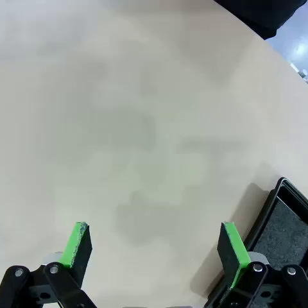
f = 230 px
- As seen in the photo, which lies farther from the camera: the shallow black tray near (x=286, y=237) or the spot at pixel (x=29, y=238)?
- The shallow black tray near (x=286, y=237).
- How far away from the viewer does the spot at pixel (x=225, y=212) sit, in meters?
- About 0.262 m.
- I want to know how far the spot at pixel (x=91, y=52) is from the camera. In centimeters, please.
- About 26.7 cm.
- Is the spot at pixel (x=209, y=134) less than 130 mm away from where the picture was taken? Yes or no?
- No.
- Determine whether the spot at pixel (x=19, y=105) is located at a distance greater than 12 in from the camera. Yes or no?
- No.
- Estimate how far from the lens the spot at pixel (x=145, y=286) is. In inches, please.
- About 9.0 in.
